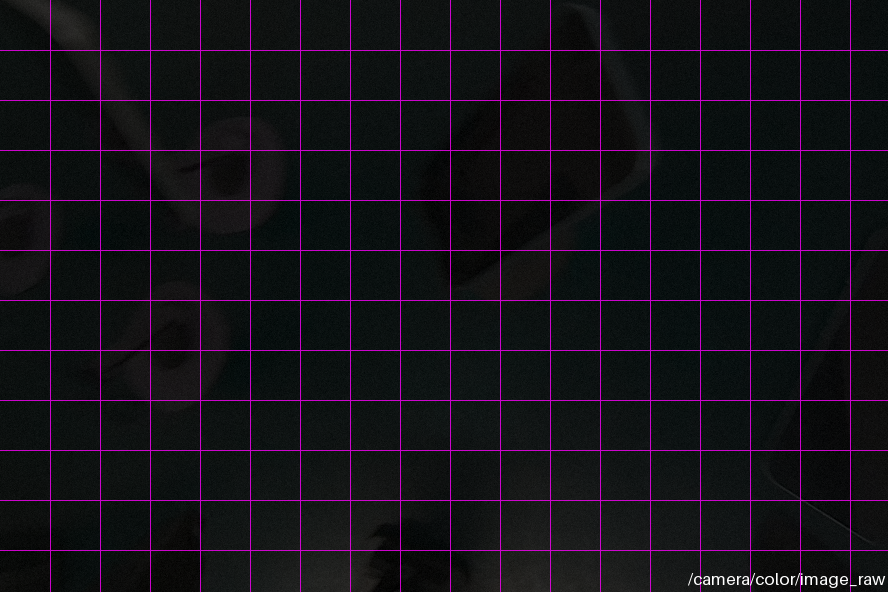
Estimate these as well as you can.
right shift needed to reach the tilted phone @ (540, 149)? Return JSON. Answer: {"answer": true}
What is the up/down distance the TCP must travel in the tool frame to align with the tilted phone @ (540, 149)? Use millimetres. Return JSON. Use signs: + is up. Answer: {"up_mm": 3}
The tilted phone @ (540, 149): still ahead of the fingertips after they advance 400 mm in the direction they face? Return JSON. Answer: {"answer": false}
